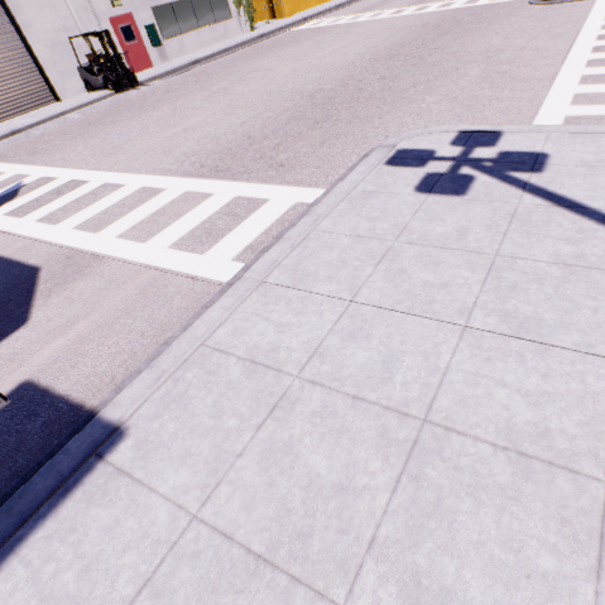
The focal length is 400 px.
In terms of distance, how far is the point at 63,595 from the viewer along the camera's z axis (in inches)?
109

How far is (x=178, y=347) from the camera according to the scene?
448 cm

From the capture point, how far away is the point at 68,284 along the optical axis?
265 inches

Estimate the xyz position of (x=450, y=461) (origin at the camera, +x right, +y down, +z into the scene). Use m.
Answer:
(1.09, 1.17, 2.83)

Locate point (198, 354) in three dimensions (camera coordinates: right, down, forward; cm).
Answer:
(-108, 56, 436)

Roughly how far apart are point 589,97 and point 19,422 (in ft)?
37.0

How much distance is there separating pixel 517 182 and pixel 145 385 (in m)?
5.51

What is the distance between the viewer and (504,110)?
8.66 metres

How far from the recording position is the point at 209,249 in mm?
6628

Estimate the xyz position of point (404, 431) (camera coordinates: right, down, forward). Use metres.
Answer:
(0.82, 1.03, 3.10)

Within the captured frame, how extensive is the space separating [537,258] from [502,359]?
158cm

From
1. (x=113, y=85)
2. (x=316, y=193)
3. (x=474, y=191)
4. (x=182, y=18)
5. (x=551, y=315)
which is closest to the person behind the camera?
(x=551, y=315)

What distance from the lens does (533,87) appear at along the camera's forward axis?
940cm

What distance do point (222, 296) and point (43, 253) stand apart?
4.77 metres

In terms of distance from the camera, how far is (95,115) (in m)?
17.1

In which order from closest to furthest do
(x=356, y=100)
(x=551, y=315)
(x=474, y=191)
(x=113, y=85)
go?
(x=551, y=315) < (x=474, y=191) < (x=356, y=100) < (x=113, y=85)

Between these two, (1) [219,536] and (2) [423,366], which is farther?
(2) [423,366]

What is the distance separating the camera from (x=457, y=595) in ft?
7.26

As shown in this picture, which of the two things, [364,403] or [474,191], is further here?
[474,191]

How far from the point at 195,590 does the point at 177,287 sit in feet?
13.5

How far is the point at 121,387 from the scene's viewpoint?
178 inches

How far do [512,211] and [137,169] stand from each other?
29.4 ft

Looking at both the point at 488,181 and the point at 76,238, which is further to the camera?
the point at 76,238
